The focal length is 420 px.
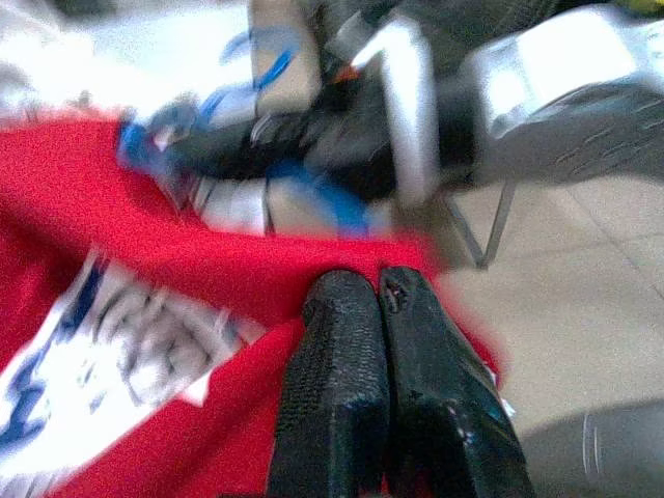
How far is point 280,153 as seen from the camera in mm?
196

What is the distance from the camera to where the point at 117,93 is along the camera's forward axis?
16.51 inches

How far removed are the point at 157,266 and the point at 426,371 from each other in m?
0.093

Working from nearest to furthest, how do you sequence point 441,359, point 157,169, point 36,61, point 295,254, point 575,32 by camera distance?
point 441,359 → point 295,254 → point 575,32 → point 157,169 → point 36,61

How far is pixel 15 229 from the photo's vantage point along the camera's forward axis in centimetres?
22.1

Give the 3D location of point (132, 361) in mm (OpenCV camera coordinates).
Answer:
(-107, 56, 220)

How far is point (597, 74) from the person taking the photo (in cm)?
15.2

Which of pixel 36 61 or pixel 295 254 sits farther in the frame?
pixel 36 61

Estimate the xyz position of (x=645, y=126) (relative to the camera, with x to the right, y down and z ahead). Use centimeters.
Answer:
(12.5, -5.2, 16.6)

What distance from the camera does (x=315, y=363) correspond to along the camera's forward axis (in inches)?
2.52

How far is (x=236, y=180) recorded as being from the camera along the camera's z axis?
0.211m

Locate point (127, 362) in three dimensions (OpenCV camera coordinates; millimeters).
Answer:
(-109, 57, 220)

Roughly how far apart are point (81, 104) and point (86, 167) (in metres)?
0.217

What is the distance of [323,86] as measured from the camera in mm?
200

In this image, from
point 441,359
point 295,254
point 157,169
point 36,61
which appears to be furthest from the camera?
point 36,61

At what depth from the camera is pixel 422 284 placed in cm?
7.7

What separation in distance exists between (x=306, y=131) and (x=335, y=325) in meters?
0.139

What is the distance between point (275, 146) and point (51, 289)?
0.498 ft

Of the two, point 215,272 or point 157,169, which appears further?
point 157,169

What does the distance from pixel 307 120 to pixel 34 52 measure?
16.76 inches

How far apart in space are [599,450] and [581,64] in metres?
0.377

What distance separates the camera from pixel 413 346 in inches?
2.53

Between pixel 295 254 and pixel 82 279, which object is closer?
pixel 295 254
